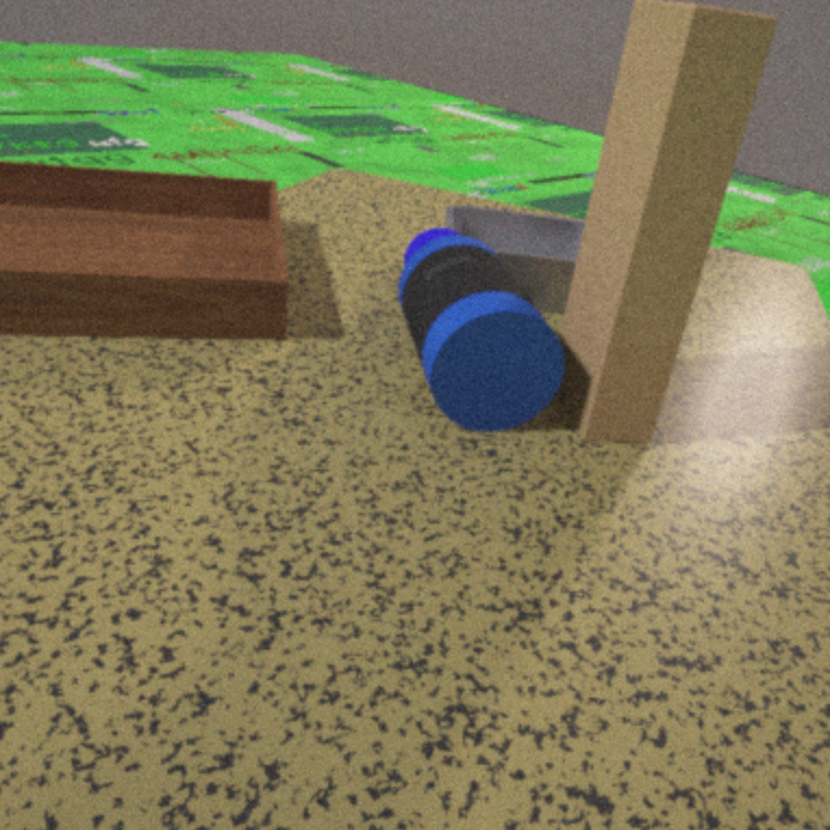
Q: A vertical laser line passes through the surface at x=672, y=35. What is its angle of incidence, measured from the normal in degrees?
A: 90
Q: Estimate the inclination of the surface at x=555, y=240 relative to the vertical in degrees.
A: 0
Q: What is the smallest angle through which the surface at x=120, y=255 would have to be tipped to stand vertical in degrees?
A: 90
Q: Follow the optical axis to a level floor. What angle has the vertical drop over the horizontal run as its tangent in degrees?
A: 31
